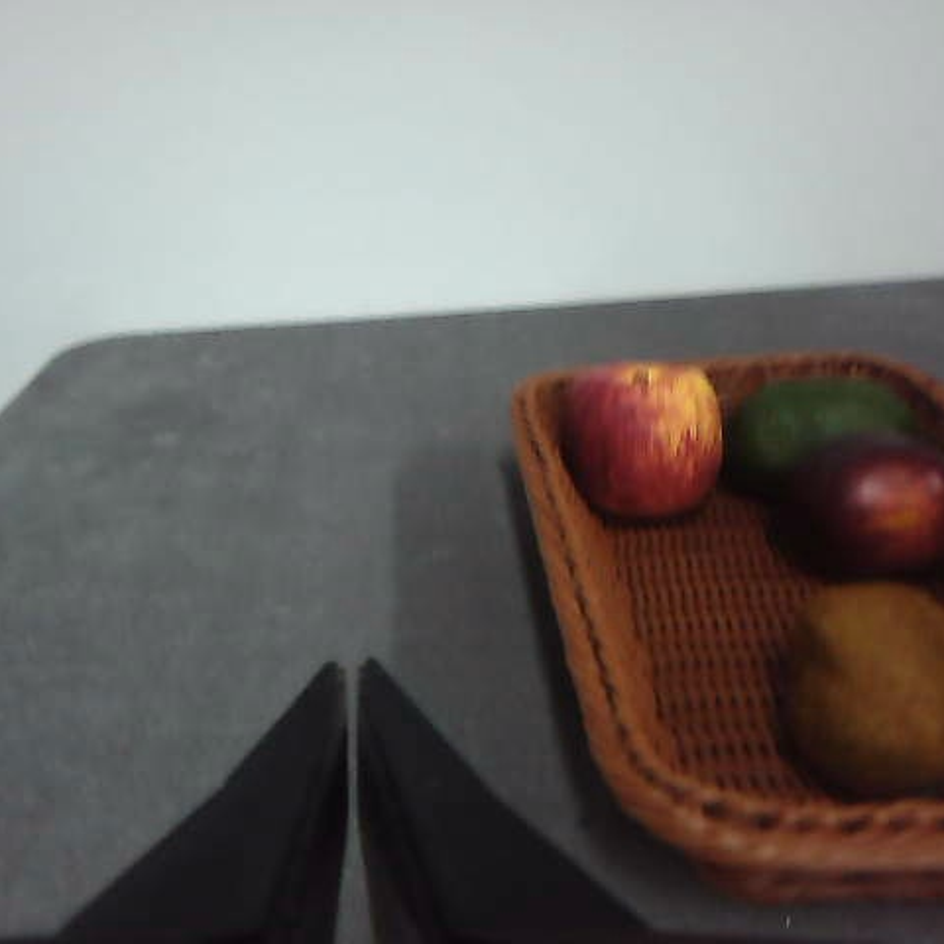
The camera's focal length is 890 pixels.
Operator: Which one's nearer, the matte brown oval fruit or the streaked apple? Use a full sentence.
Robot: Between the streaked apple and the matte brown oval fruit, the nearer to the camera turns out to be the matte brown oval fruit.
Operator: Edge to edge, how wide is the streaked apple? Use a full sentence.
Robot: A gripper closing on the streaked apple needs an opening of about 68 mm.
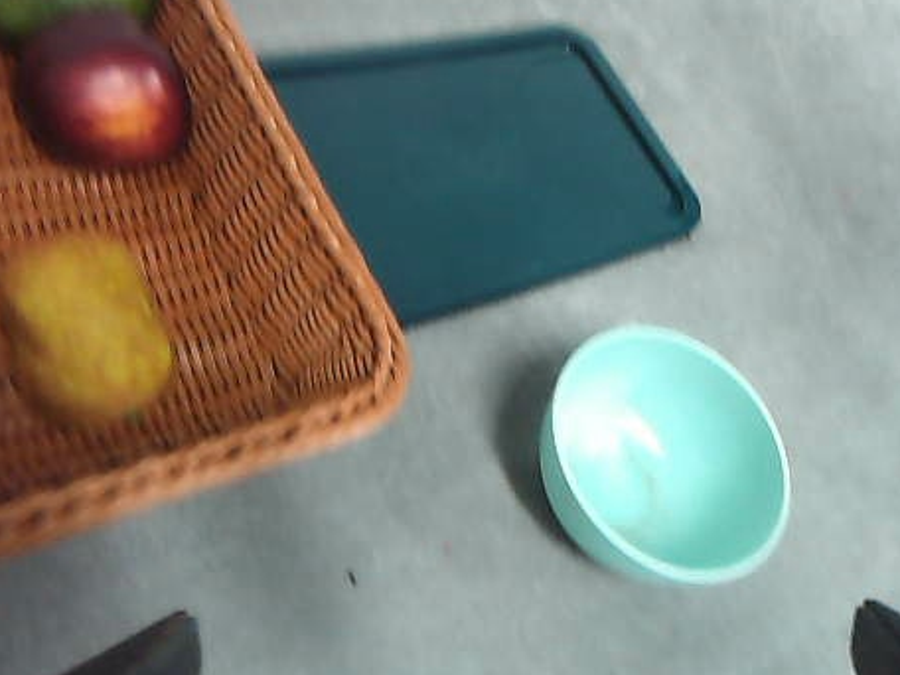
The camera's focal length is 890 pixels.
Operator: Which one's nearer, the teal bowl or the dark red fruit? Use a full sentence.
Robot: Between the dark red fruit and the teal bowl, the nearer to the camera turns out to be the dark red fruit.
